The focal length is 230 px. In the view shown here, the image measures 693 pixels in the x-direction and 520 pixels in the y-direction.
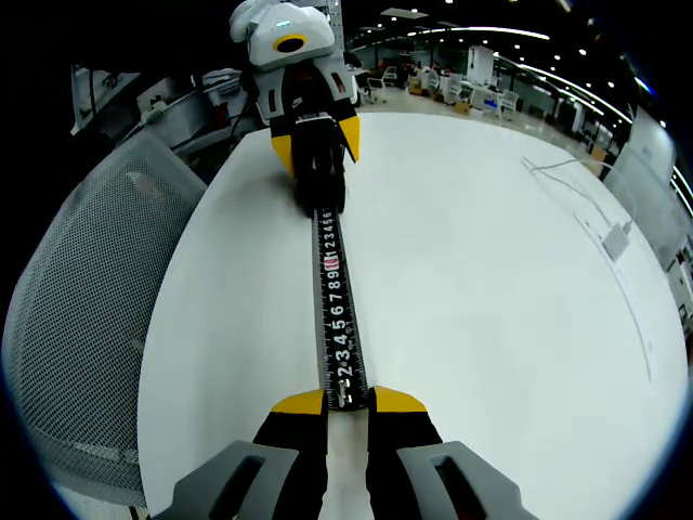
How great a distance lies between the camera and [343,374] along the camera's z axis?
0.390 ft

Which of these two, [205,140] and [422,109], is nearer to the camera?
[205,140]

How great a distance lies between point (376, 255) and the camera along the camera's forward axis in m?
0.18

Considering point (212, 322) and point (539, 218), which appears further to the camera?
point (539, 218)

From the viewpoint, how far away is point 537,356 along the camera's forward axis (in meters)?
0.12

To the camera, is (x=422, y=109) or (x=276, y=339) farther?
(x=422, y=109)

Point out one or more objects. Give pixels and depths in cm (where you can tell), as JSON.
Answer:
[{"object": "case", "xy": [319, 179], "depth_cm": 19.7}, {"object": "grey mesh chair", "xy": [81, 314]}]

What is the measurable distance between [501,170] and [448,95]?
418.8 cm

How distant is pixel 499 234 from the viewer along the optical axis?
0.637ft

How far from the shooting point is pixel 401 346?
14.0 cm

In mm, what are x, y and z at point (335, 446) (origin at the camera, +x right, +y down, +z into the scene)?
(-8, 99, 104)

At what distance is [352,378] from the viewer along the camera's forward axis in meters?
0.12

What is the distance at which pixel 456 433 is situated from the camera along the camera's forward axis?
0.10 metres

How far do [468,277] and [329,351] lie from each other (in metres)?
0.12

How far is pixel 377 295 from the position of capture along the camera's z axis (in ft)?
0.53

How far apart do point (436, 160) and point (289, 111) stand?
0.679 feet

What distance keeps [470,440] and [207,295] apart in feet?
0.73

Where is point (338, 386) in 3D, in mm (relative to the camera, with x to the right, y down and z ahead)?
(-6, 61, 114)
